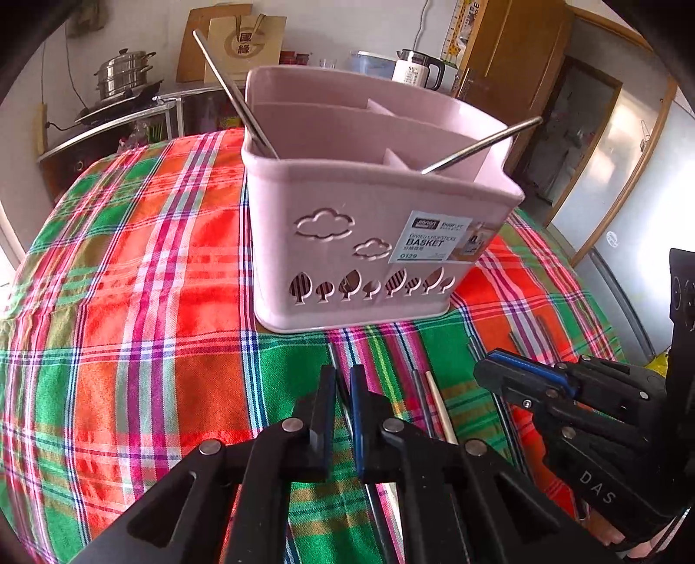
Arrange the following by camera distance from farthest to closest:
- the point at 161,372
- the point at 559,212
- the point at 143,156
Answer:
the point at 559,212 > the point at 143,156 > the point at 161,372

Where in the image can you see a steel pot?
(124, 74)

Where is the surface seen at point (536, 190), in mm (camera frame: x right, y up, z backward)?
(2576, 1523, -2665)

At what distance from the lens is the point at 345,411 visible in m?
0.141

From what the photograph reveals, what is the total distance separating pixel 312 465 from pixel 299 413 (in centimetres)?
2.2

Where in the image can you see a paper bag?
(246, 46)

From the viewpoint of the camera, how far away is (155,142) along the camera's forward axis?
2.272 ft

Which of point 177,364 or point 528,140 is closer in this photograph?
point 177,364

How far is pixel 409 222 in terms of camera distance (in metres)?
0.117

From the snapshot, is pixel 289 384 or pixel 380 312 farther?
pixel 380 312

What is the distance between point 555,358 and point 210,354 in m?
0.284

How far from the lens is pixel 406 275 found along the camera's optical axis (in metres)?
0.153

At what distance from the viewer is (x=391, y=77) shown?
886 mm

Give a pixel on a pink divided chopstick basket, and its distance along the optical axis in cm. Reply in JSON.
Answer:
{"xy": [369, 243], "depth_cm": 12.4}

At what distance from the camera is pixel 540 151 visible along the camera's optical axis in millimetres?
2228

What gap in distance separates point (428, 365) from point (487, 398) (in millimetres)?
52

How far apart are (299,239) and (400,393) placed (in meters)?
0.105

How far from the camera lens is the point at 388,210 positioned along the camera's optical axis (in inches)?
4.27

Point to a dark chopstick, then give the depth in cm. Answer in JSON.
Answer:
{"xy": [335, 356], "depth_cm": 15.9}

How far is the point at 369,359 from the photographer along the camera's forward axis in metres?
0.162

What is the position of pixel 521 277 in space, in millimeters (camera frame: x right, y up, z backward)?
(195, 29, -247)
